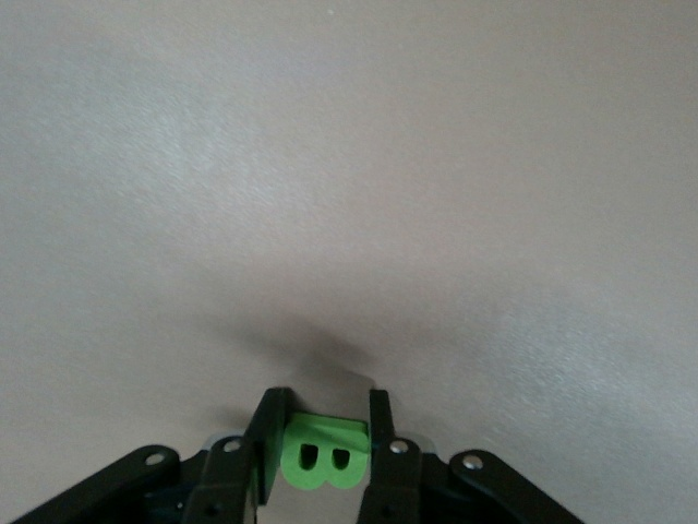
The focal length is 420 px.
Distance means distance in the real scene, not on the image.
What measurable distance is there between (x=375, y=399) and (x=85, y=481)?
0.290 ft

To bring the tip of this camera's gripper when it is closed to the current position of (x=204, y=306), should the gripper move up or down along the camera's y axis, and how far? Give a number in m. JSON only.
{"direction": "up", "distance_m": 0.048}

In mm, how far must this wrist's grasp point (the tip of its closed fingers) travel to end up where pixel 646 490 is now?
129

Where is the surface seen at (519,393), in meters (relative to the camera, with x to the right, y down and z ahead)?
(0.064, 0.049, 0.162)

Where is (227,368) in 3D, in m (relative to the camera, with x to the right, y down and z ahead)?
(-0.046, 0.037, 0.156)

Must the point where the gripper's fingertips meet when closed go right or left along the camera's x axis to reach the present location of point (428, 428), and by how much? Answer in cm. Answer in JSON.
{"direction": "right", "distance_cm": 3.9}

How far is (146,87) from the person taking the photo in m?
0.149

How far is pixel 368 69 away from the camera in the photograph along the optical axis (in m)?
0.153

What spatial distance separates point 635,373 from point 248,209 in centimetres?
16.1

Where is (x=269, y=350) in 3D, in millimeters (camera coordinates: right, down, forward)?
(-30, 31, 156)

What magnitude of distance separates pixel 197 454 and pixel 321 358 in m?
0.052

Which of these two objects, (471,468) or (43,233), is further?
(43,233)

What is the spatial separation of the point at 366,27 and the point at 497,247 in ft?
0.307

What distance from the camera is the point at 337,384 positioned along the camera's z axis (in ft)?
0.518

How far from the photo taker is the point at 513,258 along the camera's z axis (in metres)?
0.159

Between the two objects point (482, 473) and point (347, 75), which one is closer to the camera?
point (482, 473)

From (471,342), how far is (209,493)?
0.340ft

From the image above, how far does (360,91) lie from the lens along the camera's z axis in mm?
153

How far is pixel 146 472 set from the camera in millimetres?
106

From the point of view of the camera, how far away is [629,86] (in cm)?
15.8

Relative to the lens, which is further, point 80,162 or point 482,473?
point 80,162

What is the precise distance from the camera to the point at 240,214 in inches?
6.03

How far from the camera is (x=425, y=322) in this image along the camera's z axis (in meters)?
0.159

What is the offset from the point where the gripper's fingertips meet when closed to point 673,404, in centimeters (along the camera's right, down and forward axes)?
(13.7, -0.8, 0.1)

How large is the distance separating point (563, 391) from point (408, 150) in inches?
4.32
